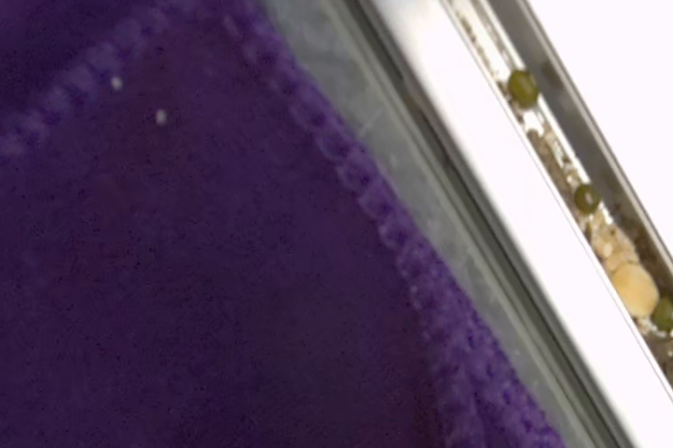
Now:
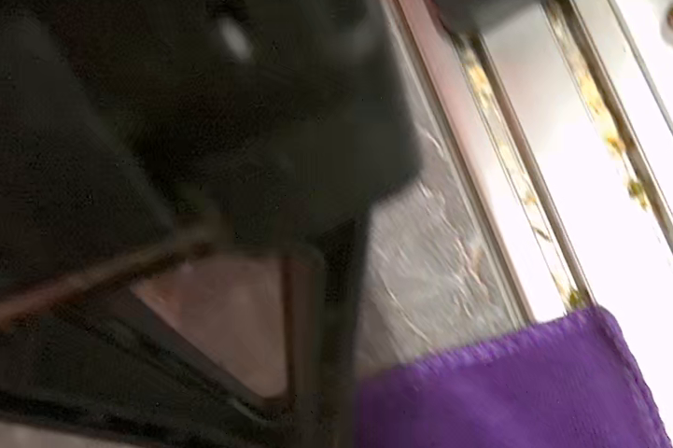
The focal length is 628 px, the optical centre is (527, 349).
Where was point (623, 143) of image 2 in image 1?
out of view
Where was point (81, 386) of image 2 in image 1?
moved
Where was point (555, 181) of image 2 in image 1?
out of view
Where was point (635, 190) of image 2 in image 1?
out of view
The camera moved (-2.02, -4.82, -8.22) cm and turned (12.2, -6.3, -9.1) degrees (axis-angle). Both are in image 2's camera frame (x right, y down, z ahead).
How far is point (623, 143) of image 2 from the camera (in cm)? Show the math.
Match in image 1: out of view, so can't triangulate
Depth by eye ≈ 19.1 cm
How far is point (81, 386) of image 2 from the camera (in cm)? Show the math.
Match in image 1: it moved, so can't triangulate
Depth by eye ≈ 8.7 cm
